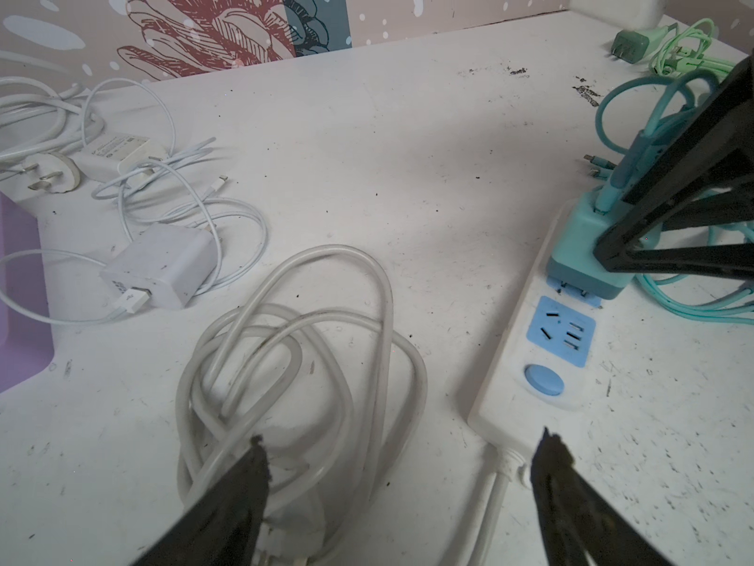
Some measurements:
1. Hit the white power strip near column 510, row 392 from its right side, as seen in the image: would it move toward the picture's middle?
Yes
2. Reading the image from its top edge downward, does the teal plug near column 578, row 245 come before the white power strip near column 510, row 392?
Yes
